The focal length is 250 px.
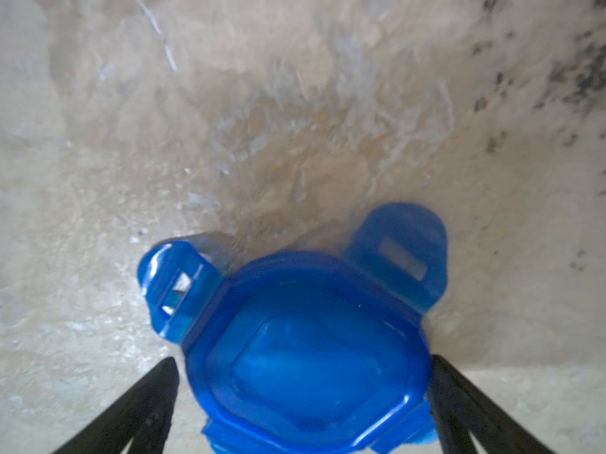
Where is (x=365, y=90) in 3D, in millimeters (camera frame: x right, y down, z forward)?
(17, -34, 68)

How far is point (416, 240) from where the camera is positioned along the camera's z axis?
80 mm

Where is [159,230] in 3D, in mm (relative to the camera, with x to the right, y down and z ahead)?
(-47, 1, 82)

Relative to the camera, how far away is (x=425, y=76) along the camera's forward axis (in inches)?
2.64

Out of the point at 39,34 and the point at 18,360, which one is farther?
the point at 18,360

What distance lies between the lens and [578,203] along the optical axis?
77 millimetres

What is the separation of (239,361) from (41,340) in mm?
84

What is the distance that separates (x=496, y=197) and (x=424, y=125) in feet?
0.101

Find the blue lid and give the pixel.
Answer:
[308, 333]

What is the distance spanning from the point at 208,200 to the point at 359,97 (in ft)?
0.170

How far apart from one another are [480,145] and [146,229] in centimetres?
10.4

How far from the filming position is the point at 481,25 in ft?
0.207

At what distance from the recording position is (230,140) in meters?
0.073

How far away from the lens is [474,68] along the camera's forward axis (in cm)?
6.6

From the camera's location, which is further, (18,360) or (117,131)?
(18,360)

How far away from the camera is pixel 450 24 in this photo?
0.207 ft

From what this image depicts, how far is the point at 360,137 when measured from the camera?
0.072m
